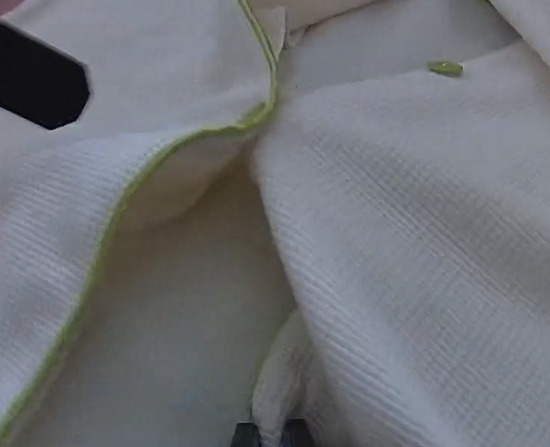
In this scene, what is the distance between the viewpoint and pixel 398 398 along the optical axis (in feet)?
0.35

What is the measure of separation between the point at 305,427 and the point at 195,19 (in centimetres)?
26.4

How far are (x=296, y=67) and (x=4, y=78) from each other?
0.554 ft

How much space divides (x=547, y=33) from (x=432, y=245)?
0.16m

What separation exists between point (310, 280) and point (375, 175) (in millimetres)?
41

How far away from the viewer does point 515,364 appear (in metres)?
0.12

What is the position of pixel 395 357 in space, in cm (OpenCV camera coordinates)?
(2.6, 2.8, 11.5)

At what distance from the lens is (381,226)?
5.53 inches

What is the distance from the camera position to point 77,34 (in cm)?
34.3

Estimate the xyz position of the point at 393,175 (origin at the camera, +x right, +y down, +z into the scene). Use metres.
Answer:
(0.031, -0.013, 0.148)

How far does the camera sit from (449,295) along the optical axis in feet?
0.43

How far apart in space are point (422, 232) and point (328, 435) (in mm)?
57

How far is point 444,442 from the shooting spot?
0.328ft

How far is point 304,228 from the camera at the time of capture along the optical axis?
0.438 ft

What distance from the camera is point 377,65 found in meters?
0.26

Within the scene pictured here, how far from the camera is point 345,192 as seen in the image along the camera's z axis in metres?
0.15

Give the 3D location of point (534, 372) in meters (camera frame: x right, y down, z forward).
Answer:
(0.061, 0.034, 0.120)
